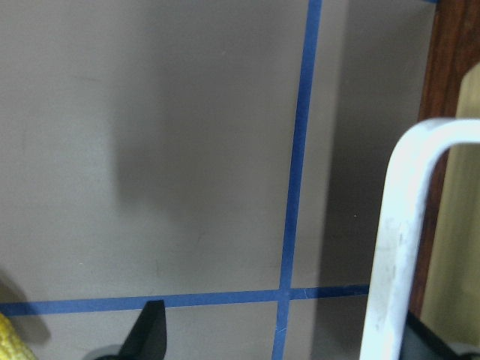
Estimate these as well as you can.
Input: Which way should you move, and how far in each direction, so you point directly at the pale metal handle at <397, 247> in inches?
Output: Getting the TCP in line with the pale metal handle at <397, 247> takes 1.7in to the right and 1.5in up.
